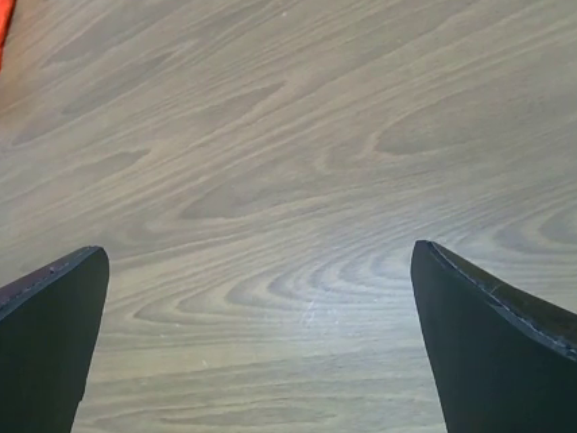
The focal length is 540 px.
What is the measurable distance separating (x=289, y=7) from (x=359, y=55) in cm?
7.6

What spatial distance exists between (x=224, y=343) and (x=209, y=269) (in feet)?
0.166

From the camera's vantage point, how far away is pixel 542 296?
0.800ft

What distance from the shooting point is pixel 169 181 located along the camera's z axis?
404 mm

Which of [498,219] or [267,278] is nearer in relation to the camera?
[498,219]

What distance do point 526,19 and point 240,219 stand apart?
8.04 inches

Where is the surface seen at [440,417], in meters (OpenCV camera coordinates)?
(0.072, 0.096, 0.260)

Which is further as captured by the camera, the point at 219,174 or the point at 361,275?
the point at 219,174

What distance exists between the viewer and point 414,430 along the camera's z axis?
0.266 m

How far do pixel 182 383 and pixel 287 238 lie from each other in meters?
0.124

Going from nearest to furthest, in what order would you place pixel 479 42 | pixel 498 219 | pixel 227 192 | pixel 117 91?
pixel 498 219, pixel 479 42, pixel 227 192, pixel 117 91

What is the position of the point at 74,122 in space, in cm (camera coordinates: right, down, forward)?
(-20.4, -9.0, 50.0)

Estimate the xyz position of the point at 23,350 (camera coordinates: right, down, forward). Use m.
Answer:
(-0.050, 0.025, 0.101)

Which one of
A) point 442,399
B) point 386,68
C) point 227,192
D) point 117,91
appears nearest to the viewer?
point 442,399

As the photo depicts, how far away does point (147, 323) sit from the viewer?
38.9 cm

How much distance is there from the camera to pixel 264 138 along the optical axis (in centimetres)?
35.7

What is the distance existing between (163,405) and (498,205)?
252 mm

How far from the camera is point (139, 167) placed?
0.428 metres

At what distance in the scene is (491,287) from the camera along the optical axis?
107mm

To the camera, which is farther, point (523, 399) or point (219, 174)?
point (219, 174)

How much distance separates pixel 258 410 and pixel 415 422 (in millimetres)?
98

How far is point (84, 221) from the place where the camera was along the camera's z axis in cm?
45.7

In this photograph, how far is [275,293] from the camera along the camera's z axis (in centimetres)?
32.8
